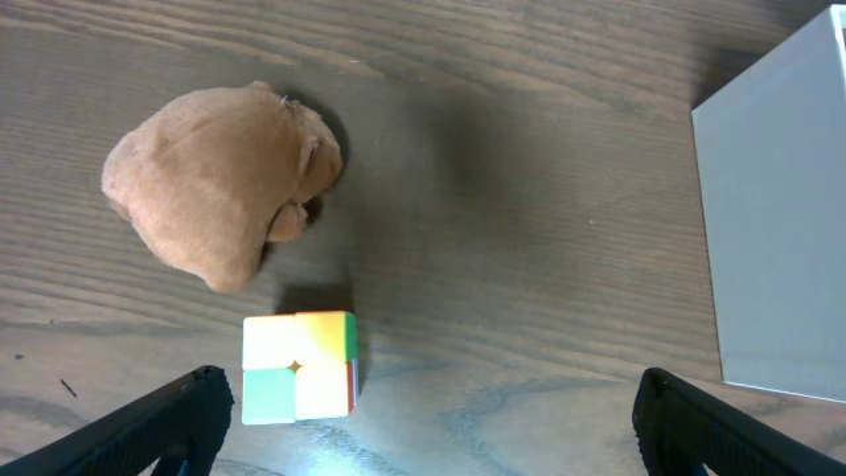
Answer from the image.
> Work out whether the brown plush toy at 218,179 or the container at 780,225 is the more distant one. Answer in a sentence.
The container is the farther one.
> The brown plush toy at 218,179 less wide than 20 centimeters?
yes
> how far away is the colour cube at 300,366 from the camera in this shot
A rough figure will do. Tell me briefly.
About 20 centimeters.
